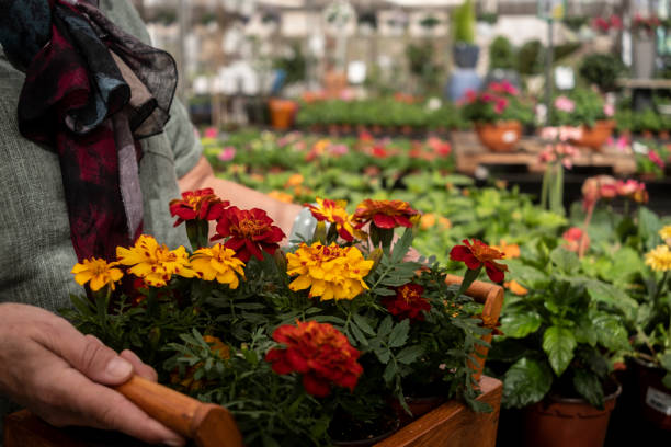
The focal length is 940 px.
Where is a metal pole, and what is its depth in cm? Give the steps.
Pixel: (548, 71)
Opposite edges: (548, 123), (550, 18)
Size in pixels = sqrt((550 - 548)^2 + (123 - 18)^2) = 105 px
Physical size: about 55.1 cm
Depth = focal length * physical size / size in pixels = 940 * 55.1 / 105 = 493.3 cm
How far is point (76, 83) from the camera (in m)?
2.266
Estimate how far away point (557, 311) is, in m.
2.902
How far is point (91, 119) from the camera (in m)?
2.304
